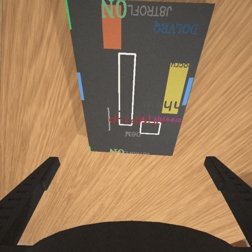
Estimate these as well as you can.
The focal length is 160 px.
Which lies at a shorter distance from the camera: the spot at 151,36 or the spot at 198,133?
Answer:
the spot at 151,36
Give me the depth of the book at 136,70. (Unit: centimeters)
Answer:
roughly 16.9 centimetres
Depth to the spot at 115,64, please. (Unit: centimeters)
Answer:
roughly 16.7 centimetres
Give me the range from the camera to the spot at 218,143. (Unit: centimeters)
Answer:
roughly 25.0 centimetres
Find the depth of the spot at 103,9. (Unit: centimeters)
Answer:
roughly 14.0 centimetres
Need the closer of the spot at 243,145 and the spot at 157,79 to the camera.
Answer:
the spot at 157,79
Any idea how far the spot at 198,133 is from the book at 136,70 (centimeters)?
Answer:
roughly 14.1 centimetres
